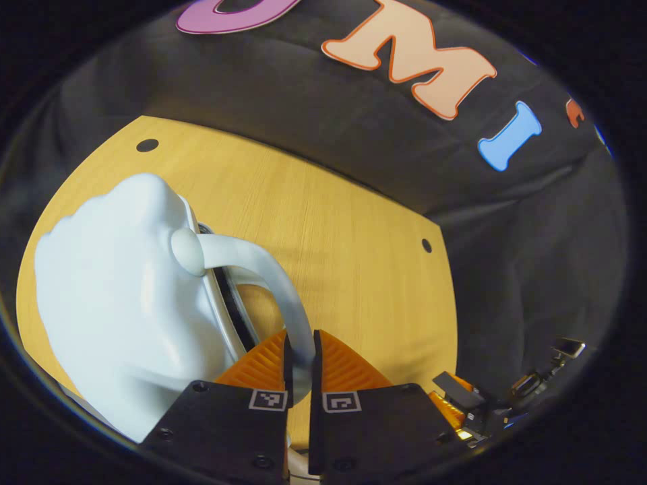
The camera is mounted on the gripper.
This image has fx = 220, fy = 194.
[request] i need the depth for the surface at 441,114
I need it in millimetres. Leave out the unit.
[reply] 368
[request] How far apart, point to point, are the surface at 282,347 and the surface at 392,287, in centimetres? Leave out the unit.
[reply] 43.3
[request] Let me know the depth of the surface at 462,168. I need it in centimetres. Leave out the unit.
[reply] 51.5
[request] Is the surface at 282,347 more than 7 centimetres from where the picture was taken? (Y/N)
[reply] Y.
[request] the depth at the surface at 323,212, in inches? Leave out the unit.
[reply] 19.5
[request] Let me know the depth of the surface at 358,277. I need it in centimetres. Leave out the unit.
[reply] 45.3
